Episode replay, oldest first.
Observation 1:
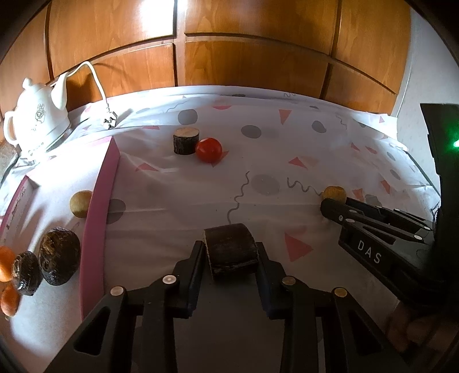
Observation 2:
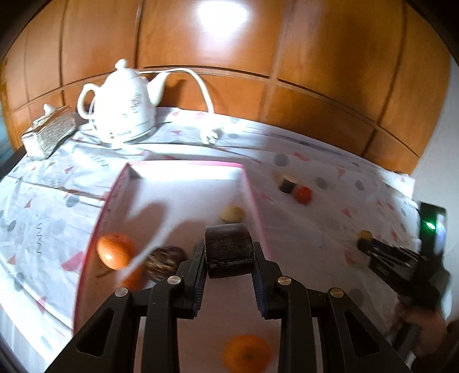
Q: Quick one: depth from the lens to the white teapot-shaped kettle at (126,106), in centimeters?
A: 27.7cm
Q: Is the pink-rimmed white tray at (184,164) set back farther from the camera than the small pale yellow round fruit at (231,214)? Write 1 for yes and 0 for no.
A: 1
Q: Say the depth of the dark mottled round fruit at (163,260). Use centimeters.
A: 15.0cm
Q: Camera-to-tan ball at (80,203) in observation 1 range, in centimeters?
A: 11.5cm
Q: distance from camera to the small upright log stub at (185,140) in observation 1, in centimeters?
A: 19.2cm
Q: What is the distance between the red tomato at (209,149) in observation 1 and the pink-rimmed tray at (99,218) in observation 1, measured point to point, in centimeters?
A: 13.0cm
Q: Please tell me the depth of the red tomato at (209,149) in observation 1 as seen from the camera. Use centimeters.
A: 18.6cm
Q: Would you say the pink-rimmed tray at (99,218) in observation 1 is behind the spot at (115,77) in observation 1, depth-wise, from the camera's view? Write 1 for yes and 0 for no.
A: 0
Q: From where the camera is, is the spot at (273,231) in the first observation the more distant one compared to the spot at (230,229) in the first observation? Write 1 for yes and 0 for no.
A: 1
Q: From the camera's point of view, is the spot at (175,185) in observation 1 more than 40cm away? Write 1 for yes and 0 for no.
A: 0
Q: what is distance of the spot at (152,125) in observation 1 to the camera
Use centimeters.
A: 23.7cm
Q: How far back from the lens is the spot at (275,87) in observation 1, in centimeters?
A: 36.9cm
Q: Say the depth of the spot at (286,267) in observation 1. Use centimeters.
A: 11.9cm
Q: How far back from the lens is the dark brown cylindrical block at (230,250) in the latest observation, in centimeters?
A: 9.9cm
